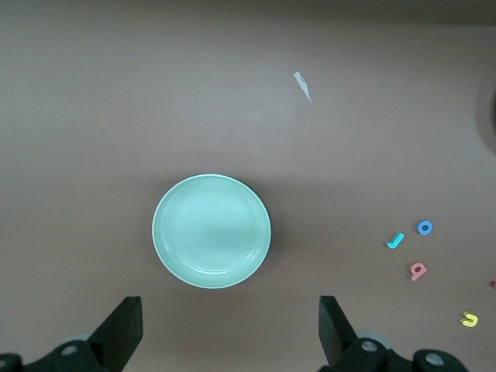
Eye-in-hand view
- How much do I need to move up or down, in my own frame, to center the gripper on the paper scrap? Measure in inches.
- Up 8.6 in.
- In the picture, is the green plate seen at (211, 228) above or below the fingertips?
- Above.
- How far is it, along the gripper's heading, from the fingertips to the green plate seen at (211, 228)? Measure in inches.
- 13.9 in.
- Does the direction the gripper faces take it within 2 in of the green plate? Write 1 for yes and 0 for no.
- 0
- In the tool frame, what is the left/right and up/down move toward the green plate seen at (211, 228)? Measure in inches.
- Left 2.3 in, down 1.4 in.
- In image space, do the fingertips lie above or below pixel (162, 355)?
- Above.
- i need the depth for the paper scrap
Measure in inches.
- 19.0 in.
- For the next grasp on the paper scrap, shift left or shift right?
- Right.
